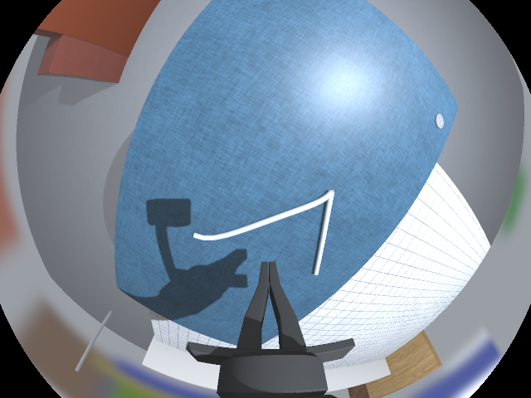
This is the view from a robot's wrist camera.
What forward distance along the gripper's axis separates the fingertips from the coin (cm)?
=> Along the tool axis, the coin sits beyond the tool tip by 5.6 cm.
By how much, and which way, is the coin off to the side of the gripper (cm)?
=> Compared with the fingertips, the coin sits off to the side by 24.5 cm right.
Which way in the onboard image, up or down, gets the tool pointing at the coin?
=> In the camera picture, the vertical way to aim at the coin is up.
